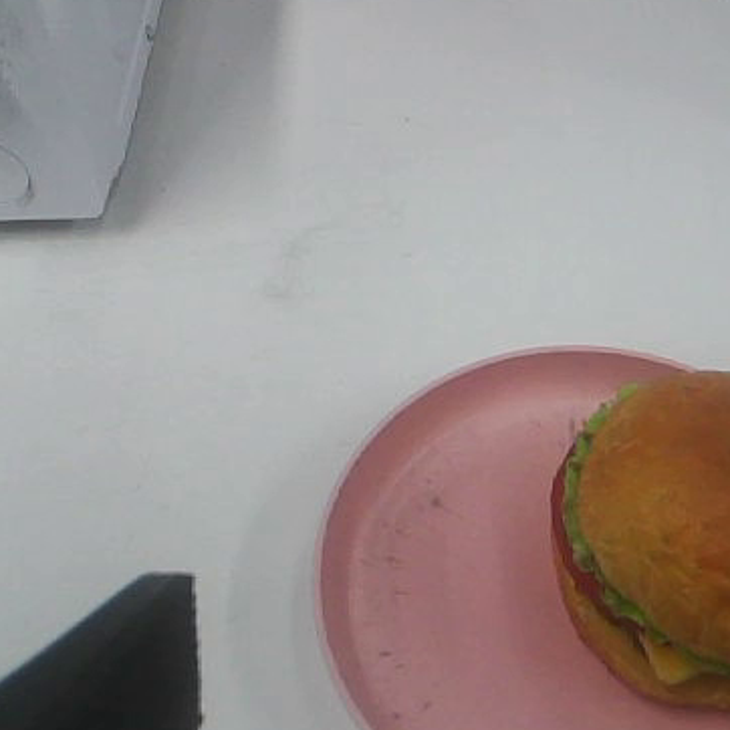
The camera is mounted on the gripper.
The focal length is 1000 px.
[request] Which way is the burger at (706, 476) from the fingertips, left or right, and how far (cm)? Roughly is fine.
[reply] 7 cm right
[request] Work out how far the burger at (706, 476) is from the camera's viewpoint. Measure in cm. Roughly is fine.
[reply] 30 cm
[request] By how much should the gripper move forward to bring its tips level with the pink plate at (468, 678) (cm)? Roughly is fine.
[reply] 20 cm
